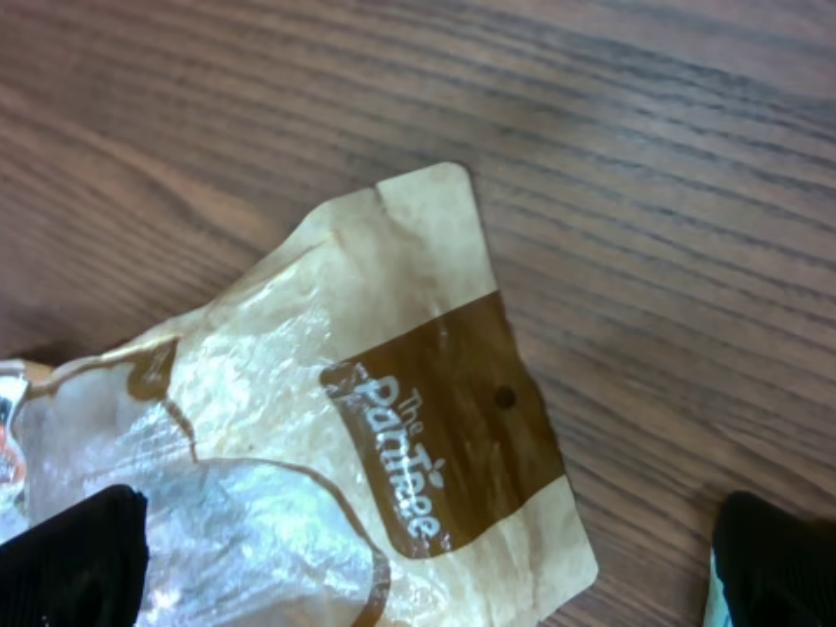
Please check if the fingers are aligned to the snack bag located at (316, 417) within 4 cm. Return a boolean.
False
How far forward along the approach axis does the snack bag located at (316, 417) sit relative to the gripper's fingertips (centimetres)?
Approximately 7.3 cm.
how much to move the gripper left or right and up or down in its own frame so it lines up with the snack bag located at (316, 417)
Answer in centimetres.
Left by 4.0 cm, down by 3.1 cm.
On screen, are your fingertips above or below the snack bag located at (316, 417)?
Below.
